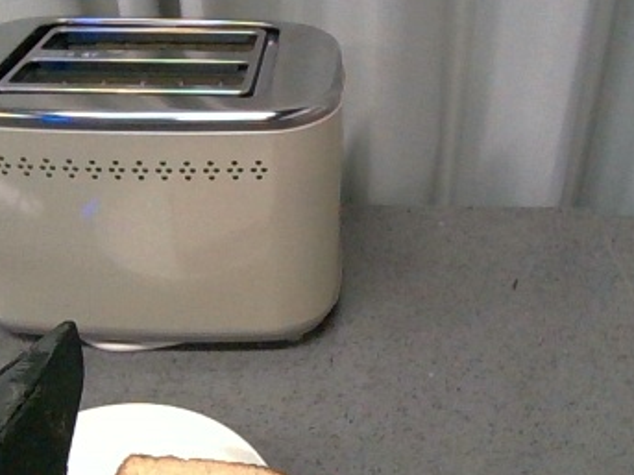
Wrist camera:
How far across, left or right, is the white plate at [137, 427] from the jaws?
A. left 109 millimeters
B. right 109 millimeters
A
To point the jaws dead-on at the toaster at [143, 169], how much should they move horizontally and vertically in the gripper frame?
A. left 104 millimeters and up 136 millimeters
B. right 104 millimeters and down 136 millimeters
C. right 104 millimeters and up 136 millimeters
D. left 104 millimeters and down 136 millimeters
D
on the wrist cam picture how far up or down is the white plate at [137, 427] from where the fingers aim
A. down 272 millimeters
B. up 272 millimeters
A
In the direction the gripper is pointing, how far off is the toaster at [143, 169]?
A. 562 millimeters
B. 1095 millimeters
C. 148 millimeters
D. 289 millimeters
D
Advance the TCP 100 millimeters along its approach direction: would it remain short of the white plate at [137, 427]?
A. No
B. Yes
B
